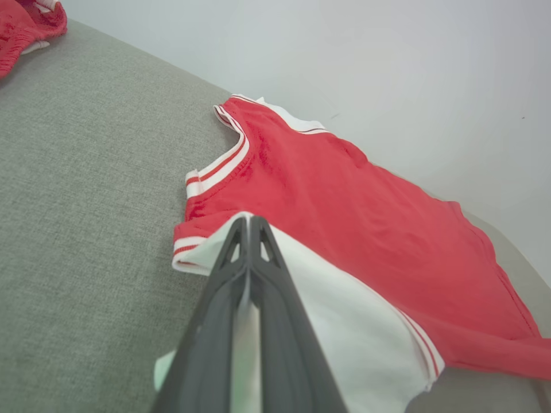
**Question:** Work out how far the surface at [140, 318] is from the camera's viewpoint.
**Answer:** About 132mm.

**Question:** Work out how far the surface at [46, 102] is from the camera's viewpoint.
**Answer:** About 193mm.

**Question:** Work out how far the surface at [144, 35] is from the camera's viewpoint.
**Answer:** About 500mm.

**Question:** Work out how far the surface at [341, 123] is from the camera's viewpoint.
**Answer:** About 647mm.

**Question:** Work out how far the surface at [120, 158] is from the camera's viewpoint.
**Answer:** About 192mm.

